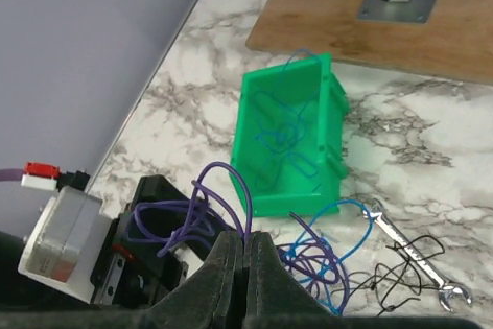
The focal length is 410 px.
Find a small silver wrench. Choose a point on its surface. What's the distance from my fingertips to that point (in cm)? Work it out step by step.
Where the fingertips would meet: pixel (248, 239), depth ≈ 14.9 cm
Small silver wrench: pixel (448, 289), depth ≈ 40.0 cm
Ahead = object depth − fingertip depth = 40.0 − 14.9 = 25.1 cm
Right of the fingertips ≈ 18.6 cm
Down from the fingertips ≈ 8.3 cm
Total distance = √(ahead² + right² + down²) = √(25.1² + 18.6² + 8.3²) = 32.3 cm
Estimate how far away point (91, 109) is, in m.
0.76
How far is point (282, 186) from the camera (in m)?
0.54
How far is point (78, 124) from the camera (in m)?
0.75
